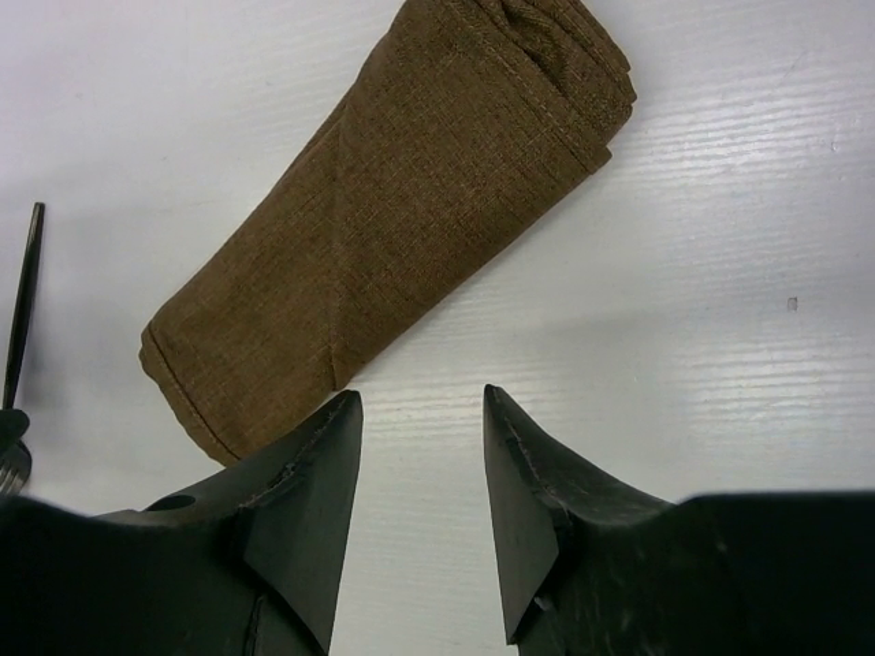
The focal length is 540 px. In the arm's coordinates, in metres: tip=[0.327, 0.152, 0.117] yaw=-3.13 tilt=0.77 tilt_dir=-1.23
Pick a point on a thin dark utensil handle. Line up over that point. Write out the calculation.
Thin dark utensil handle: at (34, 239)
Spot straight below the gripper: (491, 344)
Offset right in the image: about -0.256 m
Offset up in the image: about 0.049 m
Image right, in the arm's axes = (cos(yaw), sin(yaw)) = (cos(-3.13), sin(-3.13)) = (-1.000, -0.012)
Image up, in the arm's axes = (-sin(yaw), cos(yaw)) = (0.012, -1.000)
Move = offset right * image right + offset up * image up = -0.256 * (-1.000, -0.012) + 0.049 * (0.012, -1.000) = (0.257, -0.046) m
Goal = tip + move = (0.327, 0.152) + (0.257, -0.046) = (0.584, 0.106) m
Distance to move = sqrt(0.257^2 + (-0.046)^2) = 0.261 m
Already lined up (within 0.02 m)? 0.261 >= 0.02, so no
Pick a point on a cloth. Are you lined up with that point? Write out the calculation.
Cloth: at (484, 108)
Spot straight below the gripper: (491, 344)
Offset right in the image: about 0.005 m
Offset up in the image: about 0.090 m
Image right, in the arm's axes = (cos(yaw), sin(yaw)) = (cos(-3.13), sin(-3.13)) = (-1.000, -0.012)
Image up, in the arm's axes = (-sin(yaw), cos(yaw)) = (0.012, -1.000)
Move = offset right * image right + offset up * image up = 0.005 * (-1.000, -0.012) + 0.090 * (0.012, -1.000) = (-0.004, -0.090) m
Goal = tip + move = (0.327, 0.152) + (-0.004, -0.090) = (0.323, 0.062) m
Distance to move = sqrt((-0.004)^2 + (-0.090)^2) = 0.090 m
Lined up (within 0.02 m)? 0.090 >= 0.02, so no
